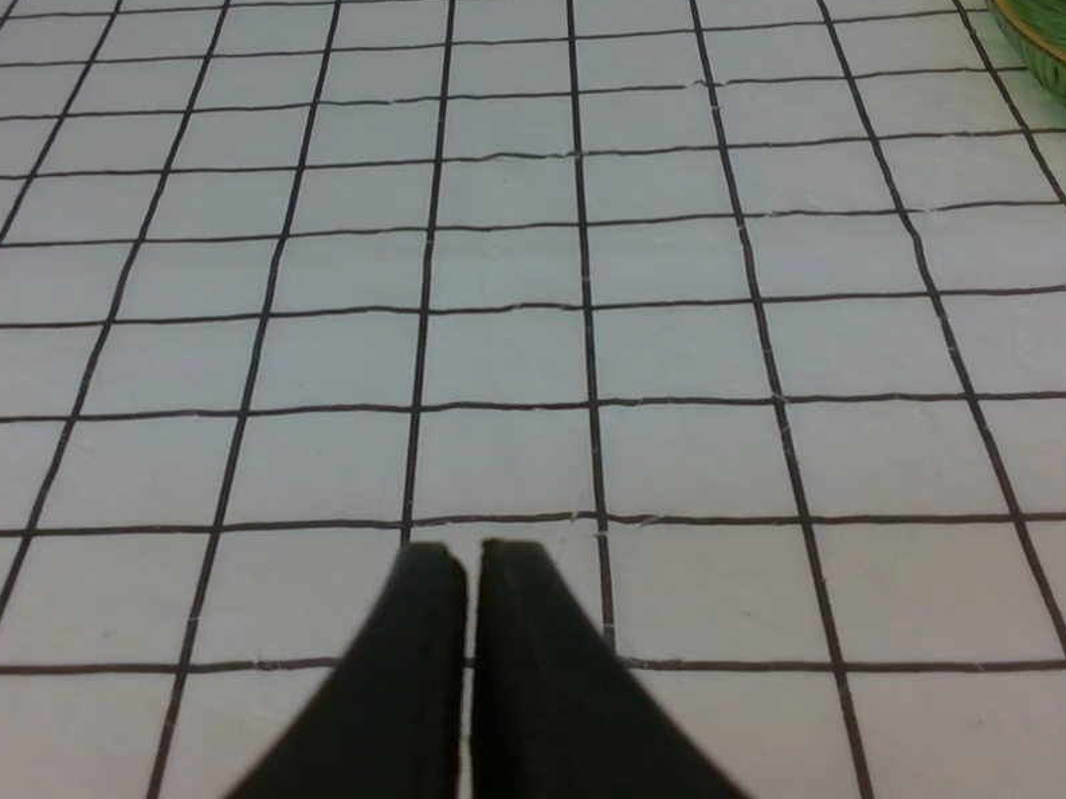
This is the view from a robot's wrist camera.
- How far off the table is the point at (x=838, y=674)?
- Its height is 0.0 centimetres.
